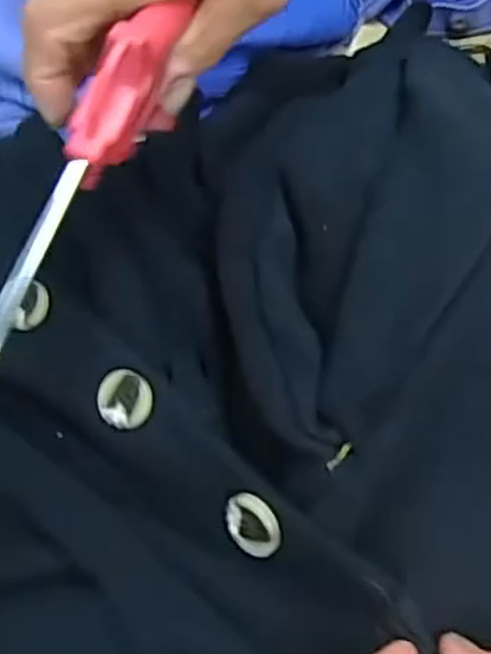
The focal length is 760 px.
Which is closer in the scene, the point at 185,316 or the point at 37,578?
the point at 37,578

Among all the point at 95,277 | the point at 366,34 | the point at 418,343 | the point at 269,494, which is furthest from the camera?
the point at 366,34

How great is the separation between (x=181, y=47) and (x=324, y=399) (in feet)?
0.490

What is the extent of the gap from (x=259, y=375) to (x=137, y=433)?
0.068m

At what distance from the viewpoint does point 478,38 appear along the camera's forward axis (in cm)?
60.4

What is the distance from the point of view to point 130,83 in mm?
246

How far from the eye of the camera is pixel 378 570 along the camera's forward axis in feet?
0.978

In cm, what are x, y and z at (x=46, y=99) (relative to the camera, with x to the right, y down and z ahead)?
(-7.6, -8.7, 28.5)

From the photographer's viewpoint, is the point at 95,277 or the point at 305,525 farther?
the point at 95,277

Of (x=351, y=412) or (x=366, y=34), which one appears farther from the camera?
(x=366, y=34)

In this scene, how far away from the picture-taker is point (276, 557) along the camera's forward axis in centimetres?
31.8

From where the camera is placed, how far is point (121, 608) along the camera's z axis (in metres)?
0.327

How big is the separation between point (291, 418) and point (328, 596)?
7.0 centimetres

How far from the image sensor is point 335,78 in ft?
1.533

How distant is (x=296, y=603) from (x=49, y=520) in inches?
4.33

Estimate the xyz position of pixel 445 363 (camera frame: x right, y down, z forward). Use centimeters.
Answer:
(7.6, 1.4, 29.4)

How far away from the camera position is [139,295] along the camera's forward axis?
15.21 inches

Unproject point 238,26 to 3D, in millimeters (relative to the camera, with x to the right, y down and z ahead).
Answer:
(-3, -111, 275)

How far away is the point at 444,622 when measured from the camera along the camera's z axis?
0.294 metres

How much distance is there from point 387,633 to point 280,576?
4.5 cm

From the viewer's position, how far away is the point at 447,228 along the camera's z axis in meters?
0.305

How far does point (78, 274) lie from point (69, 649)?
172 millimetres

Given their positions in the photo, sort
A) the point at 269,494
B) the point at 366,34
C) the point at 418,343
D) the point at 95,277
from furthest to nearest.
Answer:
the point at 366,34
the point at 95,277
the point at 269,494
the point at 418,343
